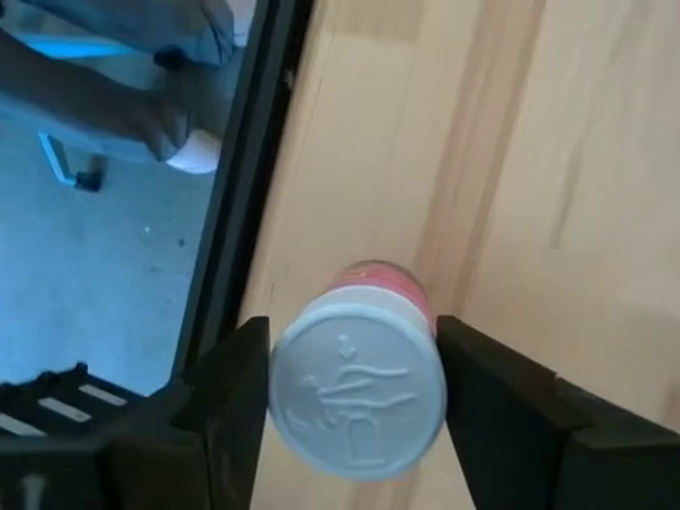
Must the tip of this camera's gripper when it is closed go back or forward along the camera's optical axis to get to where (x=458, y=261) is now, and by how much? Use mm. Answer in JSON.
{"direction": "forward", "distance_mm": 89}

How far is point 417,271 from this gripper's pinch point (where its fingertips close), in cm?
9.8

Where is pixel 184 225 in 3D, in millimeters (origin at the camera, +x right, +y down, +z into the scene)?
(-390, -73, 1130)

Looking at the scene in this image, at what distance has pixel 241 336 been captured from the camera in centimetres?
8.7

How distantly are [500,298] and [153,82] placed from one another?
119.4 centimetres

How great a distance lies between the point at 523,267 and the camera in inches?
7.56

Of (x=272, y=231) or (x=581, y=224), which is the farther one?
(x=272, y=231)

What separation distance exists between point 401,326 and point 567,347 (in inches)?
5.14

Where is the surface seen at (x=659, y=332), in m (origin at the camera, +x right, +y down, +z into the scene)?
(0.121, 0.029, 0.180)

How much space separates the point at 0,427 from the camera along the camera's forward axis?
31.0 cm

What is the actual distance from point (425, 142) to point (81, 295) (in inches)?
49.57

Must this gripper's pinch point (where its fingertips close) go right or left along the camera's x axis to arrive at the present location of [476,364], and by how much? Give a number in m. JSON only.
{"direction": "right", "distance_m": 0.021}

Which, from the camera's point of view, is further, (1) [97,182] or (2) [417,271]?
(1) [97,182]

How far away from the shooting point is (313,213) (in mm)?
215

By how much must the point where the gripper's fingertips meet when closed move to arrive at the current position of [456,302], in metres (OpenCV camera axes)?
(0.046, 0.002, 0.089)

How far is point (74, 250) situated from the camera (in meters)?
1.21

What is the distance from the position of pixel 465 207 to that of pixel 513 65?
6.1cm

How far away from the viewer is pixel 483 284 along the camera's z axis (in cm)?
19.6

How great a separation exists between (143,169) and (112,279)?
0.998ft

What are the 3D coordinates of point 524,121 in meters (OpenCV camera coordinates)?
(0.075, -0.055, 0.192)

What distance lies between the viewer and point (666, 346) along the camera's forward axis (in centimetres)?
18.0

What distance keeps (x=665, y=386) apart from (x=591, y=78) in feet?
0.40

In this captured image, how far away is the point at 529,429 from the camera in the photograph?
0.07 meters

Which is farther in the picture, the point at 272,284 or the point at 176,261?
the point at 176,261

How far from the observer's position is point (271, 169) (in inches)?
8.70

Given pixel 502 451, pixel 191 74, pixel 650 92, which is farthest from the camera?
pixel 191 74

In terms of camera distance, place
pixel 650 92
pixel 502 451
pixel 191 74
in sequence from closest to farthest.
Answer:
pixel 502 451 < pixel 650 92 < pixel 191 74
